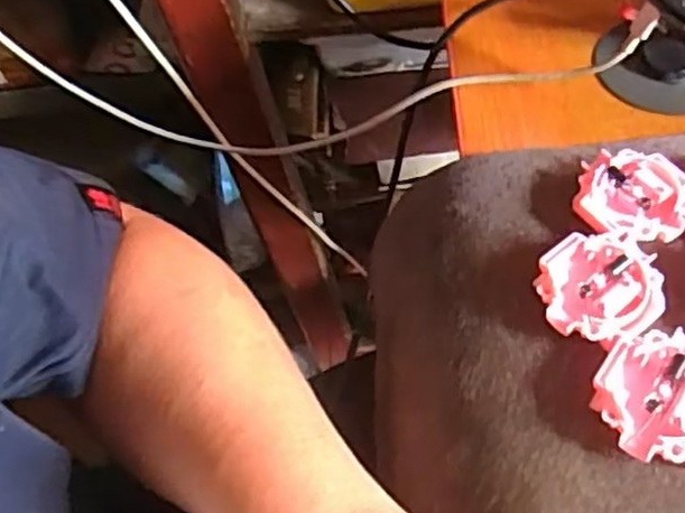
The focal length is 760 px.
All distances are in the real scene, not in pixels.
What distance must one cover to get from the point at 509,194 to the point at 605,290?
7.7cm

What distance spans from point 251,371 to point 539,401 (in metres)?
0.116

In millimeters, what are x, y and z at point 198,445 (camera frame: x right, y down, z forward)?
(-50, 69, 294)

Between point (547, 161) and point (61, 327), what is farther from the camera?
point (547, 161)

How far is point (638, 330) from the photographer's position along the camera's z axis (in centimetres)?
29.6

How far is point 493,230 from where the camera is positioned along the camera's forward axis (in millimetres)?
351

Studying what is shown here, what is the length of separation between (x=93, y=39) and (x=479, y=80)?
1.397 feet

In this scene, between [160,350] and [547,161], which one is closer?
[160,350]

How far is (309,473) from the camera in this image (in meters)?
0.274

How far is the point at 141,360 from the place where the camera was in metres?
0.322

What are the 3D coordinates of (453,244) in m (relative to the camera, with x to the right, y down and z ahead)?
(0.054, -0.006, 0.358)

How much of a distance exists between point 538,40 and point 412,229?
0.149m

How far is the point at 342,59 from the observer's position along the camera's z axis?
80.6 centimetres

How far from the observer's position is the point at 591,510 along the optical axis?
0.886 feet

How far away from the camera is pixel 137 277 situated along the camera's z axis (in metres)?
0.343

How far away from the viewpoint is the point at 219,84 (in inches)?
22.77

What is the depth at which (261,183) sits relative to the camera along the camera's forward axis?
0.666 meters

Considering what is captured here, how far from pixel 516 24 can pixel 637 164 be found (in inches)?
5.71

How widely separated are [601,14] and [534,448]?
0.274m

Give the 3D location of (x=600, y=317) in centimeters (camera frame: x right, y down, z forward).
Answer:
(10.7, 2.6, 30.0)
